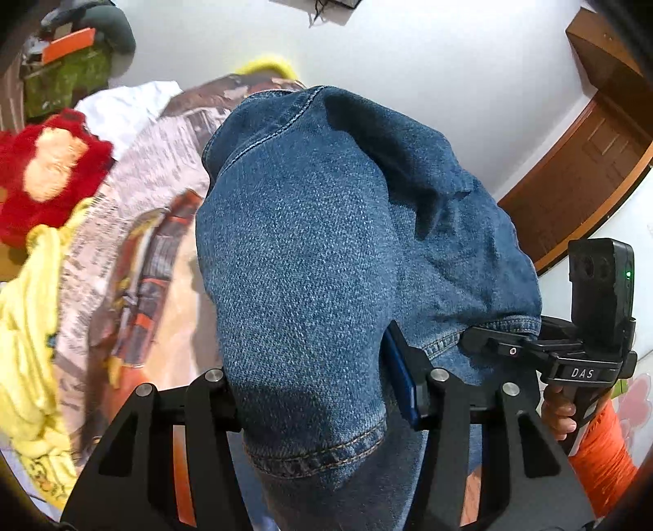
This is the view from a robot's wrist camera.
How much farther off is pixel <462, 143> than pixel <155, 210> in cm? 122.2 cm
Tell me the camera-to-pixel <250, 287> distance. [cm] 7.8 cm
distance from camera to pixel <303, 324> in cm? 7.4 cm
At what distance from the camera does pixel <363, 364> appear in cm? 7.6 cm
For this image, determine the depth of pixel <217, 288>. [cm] 8.4 cm
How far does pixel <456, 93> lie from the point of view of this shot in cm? 116.4 cm
